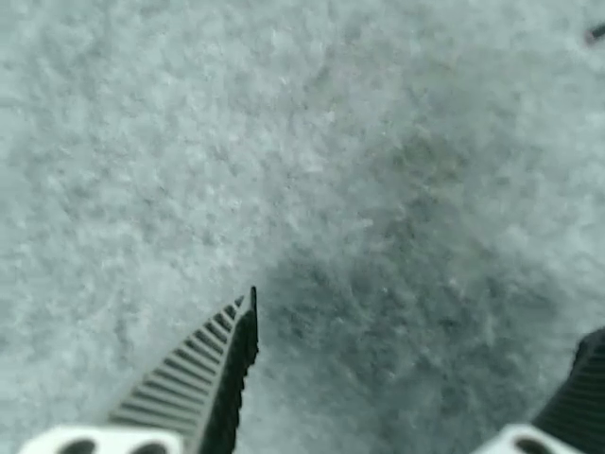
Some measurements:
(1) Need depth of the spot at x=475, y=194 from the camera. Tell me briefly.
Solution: From the lens, the spot at x=475, y=194 is about 15.0 cm away.
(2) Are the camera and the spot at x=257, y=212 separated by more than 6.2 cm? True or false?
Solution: True.
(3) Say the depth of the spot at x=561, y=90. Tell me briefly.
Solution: The spot at x=561, y=90 lies at roughly 15.6 cm from the camera.
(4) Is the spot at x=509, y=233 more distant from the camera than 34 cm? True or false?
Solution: False.
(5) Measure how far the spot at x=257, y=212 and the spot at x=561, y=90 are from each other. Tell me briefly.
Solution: As the crow flies, the spot at x=257, y=212 to the spot at x=561, y=90 is 12.0 cm.
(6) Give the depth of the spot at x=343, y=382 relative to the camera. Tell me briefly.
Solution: Seen from the camera, the spot at x=343, y=382 lies at a depth of 14.0 cm.
